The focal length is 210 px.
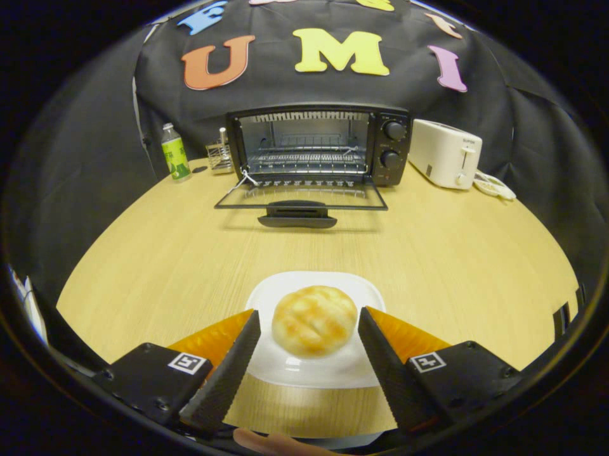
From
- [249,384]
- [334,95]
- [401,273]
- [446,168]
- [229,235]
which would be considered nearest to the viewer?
[249,384]

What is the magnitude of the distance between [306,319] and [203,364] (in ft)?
0.339

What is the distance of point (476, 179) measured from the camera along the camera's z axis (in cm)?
40.5

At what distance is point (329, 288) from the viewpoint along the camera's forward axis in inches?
7.04

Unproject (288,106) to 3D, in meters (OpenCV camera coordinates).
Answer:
(-0.027, -0.235, 0.293)

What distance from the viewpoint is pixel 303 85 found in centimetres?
55.7

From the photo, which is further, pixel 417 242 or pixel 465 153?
pixel 465 153

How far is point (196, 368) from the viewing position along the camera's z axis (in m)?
0.056

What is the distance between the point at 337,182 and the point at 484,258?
0.998 ft

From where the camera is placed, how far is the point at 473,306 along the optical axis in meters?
0.165

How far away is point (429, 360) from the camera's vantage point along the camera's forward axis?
5.8 cm

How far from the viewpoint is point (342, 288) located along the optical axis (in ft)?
0.702

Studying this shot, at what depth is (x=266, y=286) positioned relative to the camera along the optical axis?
8.81 inches

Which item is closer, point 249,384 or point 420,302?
point 249,384

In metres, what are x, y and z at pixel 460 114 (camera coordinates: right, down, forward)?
(0.638, -0.558, 0.539)

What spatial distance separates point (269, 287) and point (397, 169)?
326 millimetres

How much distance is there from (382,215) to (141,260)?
42.3 centimetres

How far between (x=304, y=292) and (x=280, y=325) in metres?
0.040

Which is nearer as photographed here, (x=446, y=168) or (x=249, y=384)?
(x=249, y=384)

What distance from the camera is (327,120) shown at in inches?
19.37

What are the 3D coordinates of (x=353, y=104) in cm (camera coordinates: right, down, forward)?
(7.9, -24.0, 28.2)

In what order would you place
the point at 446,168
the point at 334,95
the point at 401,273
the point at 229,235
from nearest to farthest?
the point at 401,273 < the point at 229,235 < the point at 446,168 < the point at 334,95

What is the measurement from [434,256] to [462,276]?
0.169 ft
